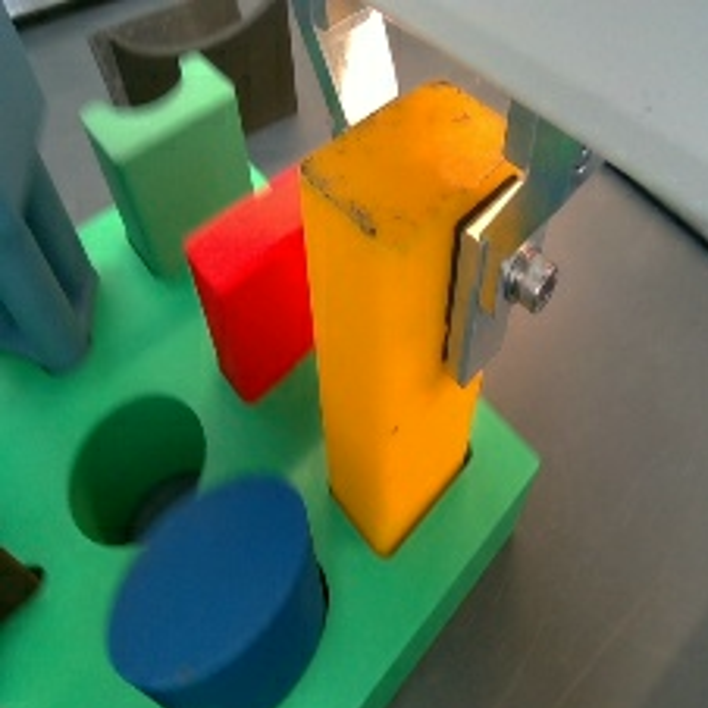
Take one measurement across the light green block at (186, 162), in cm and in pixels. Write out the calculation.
Actual size: about 6.0 cm
Edge pixels: (109, 194), (243, 140)
Apparent size = sqrt((243 - 109)^2 + (194 - 140)^2) = 144 px
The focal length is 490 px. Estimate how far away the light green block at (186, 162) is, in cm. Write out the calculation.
Depth = focal length * actual size / apparent size = 490 * 6.0 / 144 = 20.4 cm
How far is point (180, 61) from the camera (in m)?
0.320
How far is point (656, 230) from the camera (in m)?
0.339
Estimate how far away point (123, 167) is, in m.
0.194
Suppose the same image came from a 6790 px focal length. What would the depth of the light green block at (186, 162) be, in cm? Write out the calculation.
Depth = focal length * actual size / apparent size = 6790 * 6.0 / 144 = 282.9 cm
